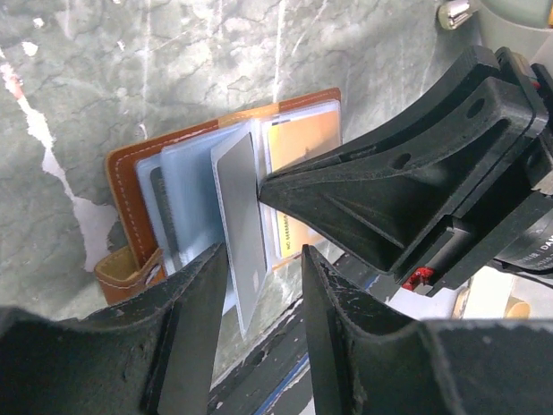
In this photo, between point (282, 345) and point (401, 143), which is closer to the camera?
point (401, 143)

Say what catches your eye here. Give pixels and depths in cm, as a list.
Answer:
- grey card (242,217): 16.9 cm
- brown leather card holder (123,184): 13.6 cm

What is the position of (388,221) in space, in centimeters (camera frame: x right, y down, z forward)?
(5.5, 0.7, 17.1)

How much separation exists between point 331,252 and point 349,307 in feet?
0.71

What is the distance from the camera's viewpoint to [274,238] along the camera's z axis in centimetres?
21.7

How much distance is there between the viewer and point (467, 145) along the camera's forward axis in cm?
13.1

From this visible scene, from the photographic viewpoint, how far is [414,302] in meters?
0.51

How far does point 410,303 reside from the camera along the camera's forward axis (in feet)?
1.60

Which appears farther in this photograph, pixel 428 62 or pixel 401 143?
pixel 428 62

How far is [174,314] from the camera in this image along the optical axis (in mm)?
85

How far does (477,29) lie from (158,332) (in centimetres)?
52.2

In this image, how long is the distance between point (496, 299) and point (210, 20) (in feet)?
2.77

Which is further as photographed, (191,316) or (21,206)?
(21,206)

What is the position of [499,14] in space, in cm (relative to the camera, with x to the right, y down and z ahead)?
(18.8, -16.2, 29.2)

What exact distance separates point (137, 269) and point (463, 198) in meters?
0.14

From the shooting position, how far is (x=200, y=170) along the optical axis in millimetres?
153

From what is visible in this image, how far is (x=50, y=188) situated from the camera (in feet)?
0.41

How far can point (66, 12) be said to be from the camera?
0.387 ft
